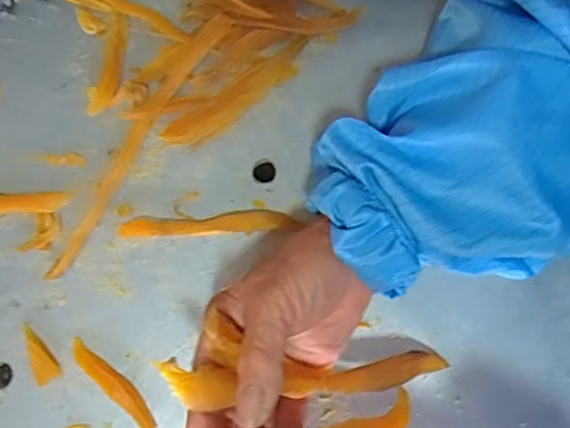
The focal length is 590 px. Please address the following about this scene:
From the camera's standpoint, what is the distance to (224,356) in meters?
0.288

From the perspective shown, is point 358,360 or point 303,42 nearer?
point 358,360

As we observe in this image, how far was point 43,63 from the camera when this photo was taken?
15.43 inches

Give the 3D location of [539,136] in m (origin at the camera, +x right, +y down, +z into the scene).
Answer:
(0.128, -0.039, 0.293)

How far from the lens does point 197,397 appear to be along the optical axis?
277mm

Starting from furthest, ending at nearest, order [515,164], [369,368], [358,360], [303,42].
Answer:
[303,42] > [358,360] > [369,368] > [515,164]

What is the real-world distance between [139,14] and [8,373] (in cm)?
23.8

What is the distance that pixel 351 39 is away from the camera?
1.284 ft

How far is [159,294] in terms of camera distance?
36.5 centimetres

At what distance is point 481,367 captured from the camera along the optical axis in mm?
354

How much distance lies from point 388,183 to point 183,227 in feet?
0.446

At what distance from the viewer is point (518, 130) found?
0.289m

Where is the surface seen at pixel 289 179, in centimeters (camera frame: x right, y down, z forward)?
(0.3, -2.3, 37.7)

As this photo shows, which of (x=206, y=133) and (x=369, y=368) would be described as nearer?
(x=369, y=368)

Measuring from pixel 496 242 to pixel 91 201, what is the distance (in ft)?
0.802

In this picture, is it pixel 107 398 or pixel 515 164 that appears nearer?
pixel 515 164

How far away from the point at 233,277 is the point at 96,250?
3.45 inches

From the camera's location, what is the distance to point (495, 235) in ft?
0.981

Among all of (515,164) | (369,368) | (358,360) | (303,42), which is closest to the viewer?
(515,164)

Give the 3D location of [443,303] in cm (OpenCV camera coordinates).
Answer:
(9.8, 5.5, 36.1)

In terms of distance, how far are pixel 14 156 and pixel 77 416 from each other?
167mm

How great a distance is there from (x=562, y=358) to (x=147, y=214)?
0.886 feet

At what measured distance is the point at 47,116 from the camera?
38.4cm
